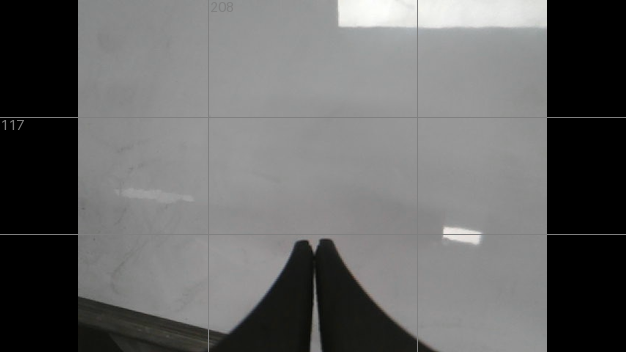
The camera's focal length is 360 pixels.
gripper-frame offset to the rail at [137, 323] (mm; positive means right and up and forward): [-139, -144, 129]
